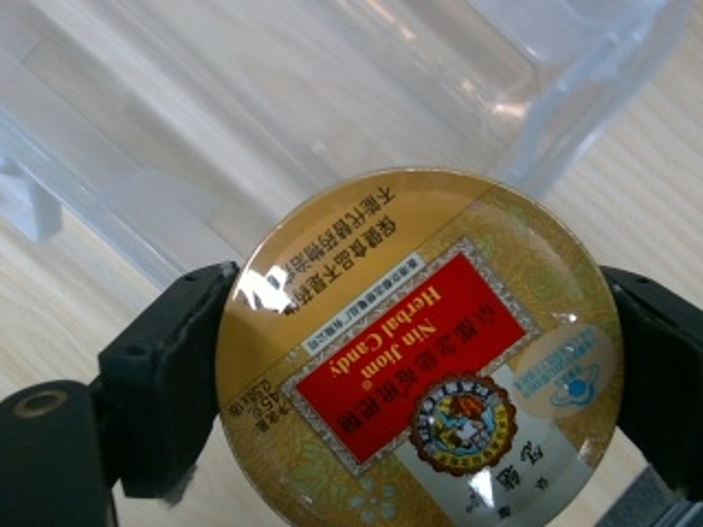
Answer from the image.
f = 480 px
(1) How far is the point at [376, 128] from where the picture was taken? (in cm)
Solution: 24.6 cm
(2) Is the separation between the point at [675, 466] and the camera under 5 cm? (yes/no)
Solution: no
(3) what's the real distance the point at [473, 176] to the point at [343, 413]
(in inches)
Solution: 1.5 in
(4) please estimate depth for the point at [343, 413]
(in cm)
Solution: 7.0 cm
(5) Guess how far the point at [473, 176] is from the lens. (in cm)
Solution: 6.8 cm
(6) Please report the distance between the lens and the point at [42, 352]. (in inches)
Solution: 9.9 in
